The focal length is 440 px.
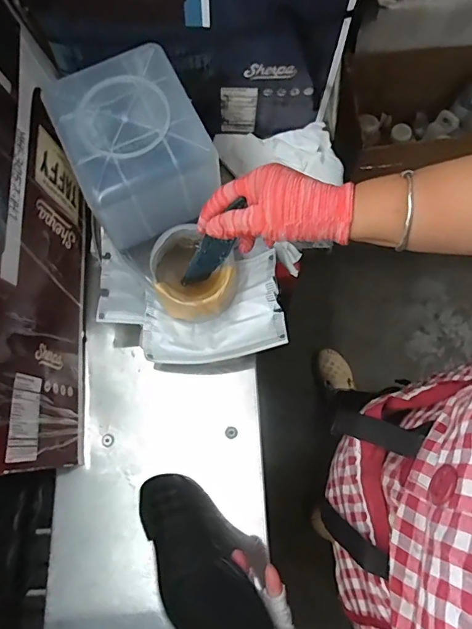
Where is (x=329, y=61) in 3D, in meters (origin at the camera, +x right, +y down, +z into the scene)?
(0.107, -0.289, 0.497)

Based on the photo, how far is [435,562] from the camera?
22.6cm

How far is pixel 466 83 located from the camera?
3.897ft

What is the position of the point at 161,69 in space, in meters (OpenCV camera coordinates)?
(-0.075, -0.245, 0.437)

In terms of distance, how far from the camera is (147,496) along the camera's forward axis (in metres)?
0.45

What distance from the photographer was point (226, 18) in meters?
0.44

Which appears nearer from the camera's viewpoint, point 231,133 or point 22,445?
point 22,445

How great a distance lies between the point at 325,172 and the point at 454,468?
0.45 meters

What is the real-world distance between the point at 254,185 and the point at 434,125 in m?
1.04

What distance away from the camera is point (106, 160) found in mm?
406

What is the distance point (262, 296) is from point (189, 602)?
30.7 centimetres

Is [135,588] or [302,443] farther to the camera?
[302,443]

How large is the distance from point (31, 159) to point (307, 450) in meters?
0.96

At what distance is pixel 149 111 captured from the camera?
41.8 centimetres

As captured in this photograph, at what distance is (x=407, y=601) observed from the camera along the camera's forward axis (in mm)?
264

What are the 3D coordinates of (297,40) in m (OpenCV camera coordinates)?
(0.067, -0.297, 0.474)

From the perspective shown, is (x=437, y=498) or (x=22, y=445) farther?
(x=22, y=445)

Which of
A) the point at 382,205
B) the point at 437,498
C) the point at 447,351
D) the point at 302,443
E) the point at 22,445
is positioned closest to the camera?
the point at 437,498

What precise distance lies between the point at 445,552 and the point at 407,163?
3.249 ft

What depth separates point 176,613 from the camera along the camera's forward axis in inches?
14.17

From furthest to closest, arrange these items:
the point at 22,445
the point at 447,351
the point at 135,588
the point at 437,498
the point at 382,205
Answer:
the point at 447,351 > the point at 135,588 > the point at 22,445 > the point at 382,205 > the point at 437,498

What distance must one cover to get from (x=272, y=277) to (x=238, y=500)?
2.069 feet

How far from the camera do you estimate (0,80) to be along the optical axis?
1.408 feet
